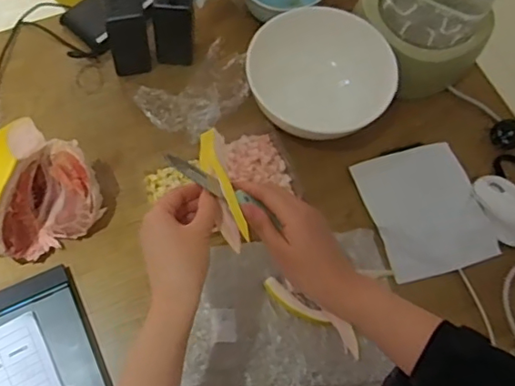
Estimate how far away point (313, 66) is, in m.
0.719
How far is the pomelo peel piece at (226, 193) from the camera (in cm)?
49.3
